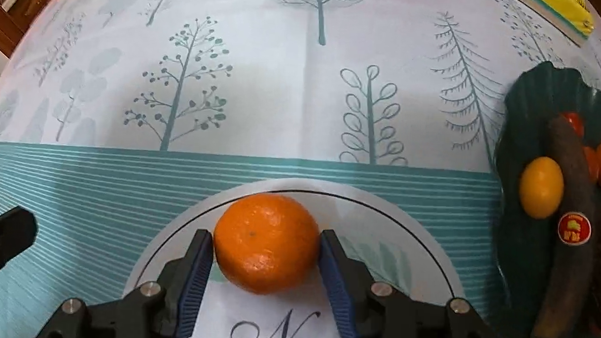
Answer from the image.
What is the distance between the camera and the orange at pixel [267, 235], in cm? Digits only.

10.3

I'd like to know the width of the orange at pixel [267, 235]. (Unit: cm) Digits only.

4.4

